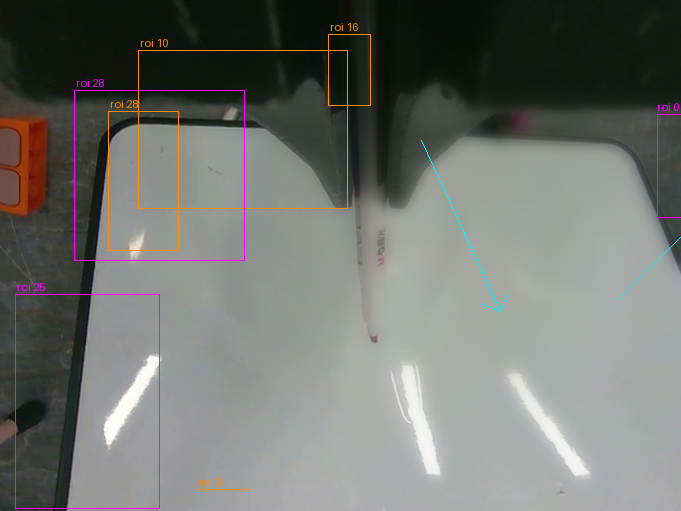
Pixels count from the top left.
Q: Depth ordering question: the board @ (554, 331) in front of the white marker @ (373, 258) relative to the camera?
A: no
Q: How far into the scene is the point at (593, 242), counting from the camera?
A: about 13.8 inches
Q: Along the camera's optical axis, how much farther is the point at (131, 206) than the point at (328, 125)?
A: about 8.5 inches
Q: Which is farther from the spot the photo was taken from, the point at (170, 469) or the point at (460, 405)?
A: the point at (460, 405)
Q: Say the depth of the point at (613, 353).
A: about 12.4 inches
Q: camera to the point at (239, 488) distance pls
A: about 9.7 inches
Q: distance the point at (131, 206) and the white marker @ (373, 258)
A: about 7.9 inches
